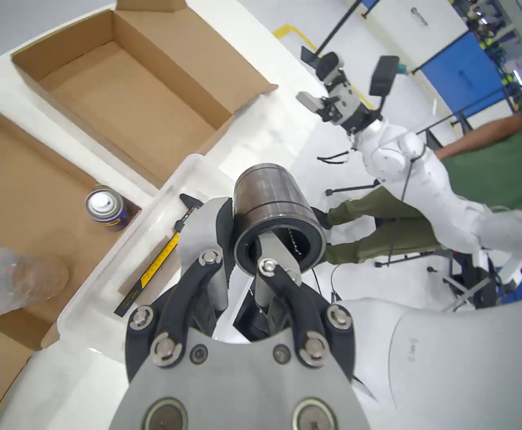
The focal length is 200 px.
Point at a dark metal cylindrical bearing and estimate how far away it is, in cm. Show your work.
Pixel: (269, 200)
Endpoints: (234, 221), (314, 215)
Size in the image = sqrt((314 - 234)**2 + (221 - 215)**2) = 80 px
True size ~ 4.9 cm
Depth = focal length * true size / size in the image = 200 * 4.9 / 80 = 12.3 cm
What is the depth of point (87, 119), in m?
0.339
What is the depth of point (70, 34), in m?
0.303
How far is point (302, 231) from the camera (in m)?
0.114
